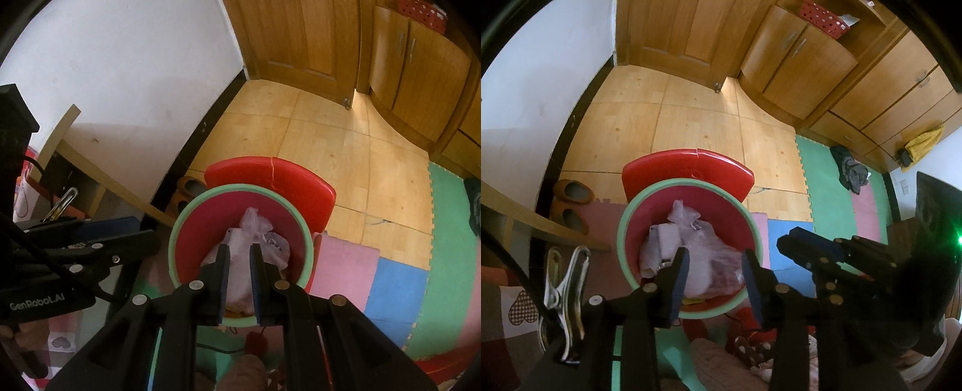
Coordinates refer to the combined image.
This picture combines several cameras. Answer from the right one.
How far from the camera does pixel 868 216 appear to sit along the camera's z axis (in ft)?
4.02

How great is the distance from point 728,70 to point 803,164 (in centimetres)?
80.9

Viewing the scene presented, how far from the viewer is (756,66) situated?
93.9 cm

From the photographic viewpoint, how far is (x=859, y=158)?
1.34 m

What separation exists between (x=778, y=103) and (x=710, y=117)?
1.593 feet

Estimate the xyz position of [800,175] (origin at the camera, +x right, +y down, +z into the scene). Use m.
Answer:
(0.560, -0.192, 1.082)

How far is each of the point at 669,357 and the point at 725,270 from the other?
0.64 meters

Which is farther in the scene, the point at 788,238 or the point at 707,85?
the point at 707,85

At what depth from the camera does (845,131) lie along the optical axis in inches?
41.55

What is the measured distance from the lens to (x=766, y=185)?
0.98 metres

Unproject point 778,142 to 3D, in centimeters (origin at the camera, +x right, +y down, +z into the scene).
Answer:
(43.4, -41.8, 112.0)

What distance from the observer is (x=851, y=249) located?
0.13 meters

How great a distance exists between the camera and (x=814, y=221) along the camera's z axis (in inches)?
39.55

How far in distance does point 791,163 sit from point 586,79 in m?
1.41

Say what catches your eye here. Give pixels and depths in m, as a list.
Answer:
- red bin [625,228]: 0.266 m

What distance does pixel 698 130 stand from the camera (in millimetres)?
973

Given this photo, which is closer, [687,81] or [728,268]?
[728,268]
